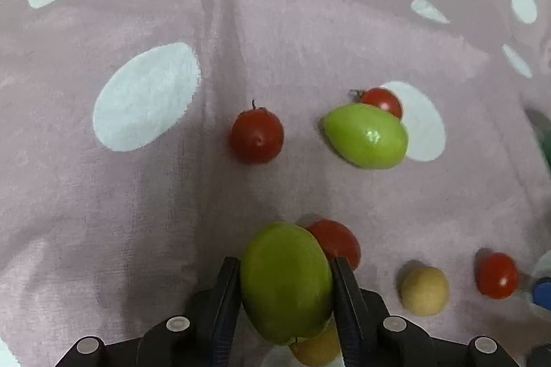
Counting sideways only, which of the dull yellowish round fruit @ x=425, y=287 or the shiny red cherry tomato @ x=257, y=133 sits farther from the left side of the frame?
1: the shiny red cherry tomato 2: the dull yellowish round fruit
Answer:
2
After applying np.flipud to the image, which would appear higher, the dull yellowish round fruit @ x=425, y=287 or the shiny red cherry tomato @ x=257, y=133?
1: the dull yellowish round fruit 2: the shiny red cherry tomato
Answer:
1
Sorting the image centre and the dull yellowish round fruit @ x=425, y=287 by x ascending, which comes first, the centre or the object?
1: the object 2: the centre
Answer:
2
If this image loads line by line from the top down, which of the shiny red cherry tomato @ x=257, y=133 or the dull yellowish round fruit @ x=425, y=287 appears on screen first?
1: the dull yellowish round fruit 2: the shiny red cherry tomato
Answer:
2
